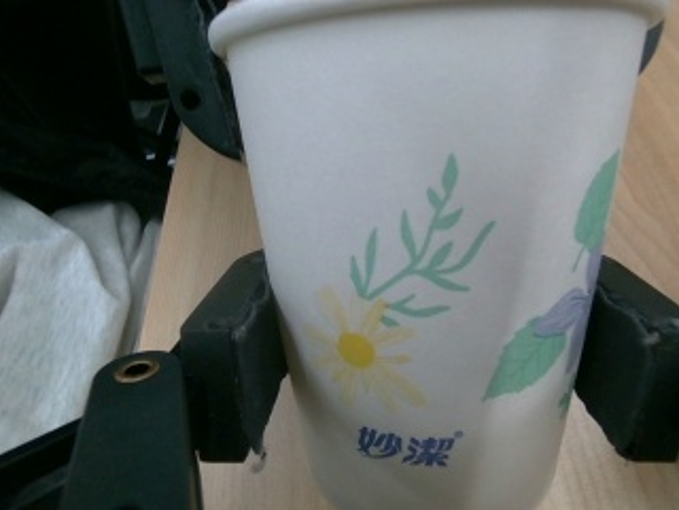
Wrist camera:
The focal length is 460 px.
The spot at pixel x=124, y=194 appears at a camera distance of 0.31 m.
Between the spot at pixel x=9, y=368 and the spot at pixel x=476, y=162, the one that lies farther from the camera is the spot at pixel x=9, y=368.
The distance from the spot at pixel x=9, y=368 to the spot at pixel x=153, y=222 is 0.13 m.
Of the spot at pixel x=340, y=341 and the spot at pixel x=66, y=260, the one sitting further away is the spot at pixel x=66, y=260.
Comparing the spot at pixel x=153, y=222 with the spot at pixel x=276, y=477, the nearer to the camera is the spot at pixel x=276, y=477.
